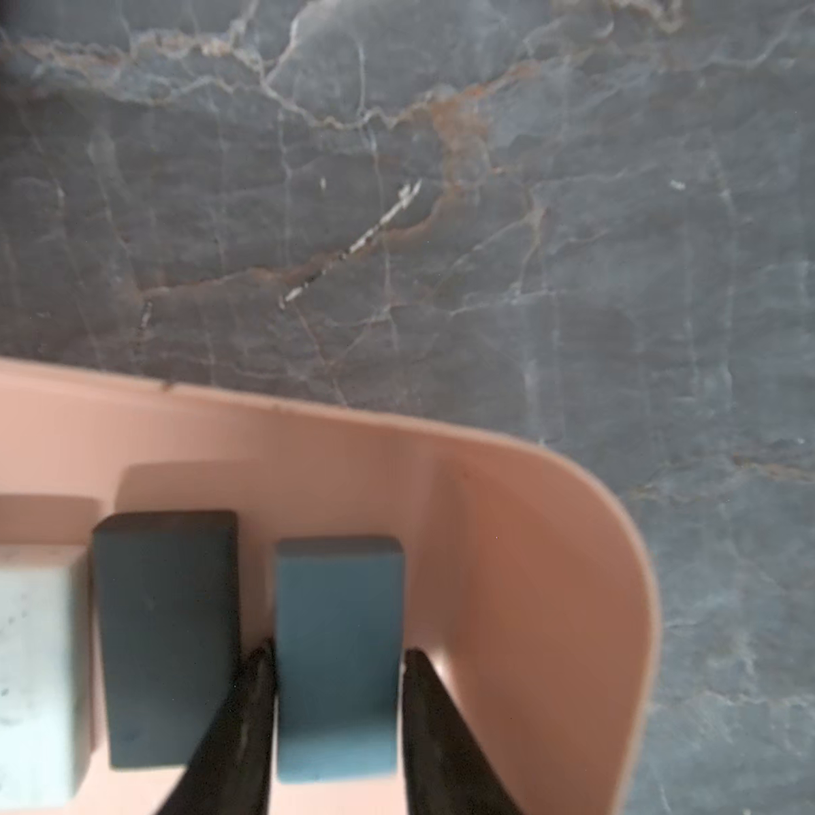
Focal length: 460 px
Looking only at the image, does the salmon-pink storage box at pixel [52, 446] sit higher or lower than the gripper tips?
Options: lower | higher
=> higher
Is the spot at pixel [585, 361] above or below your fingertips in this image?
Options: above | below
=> above
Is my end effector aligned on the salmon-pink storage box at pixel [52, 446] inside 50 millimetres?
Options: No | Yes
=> No
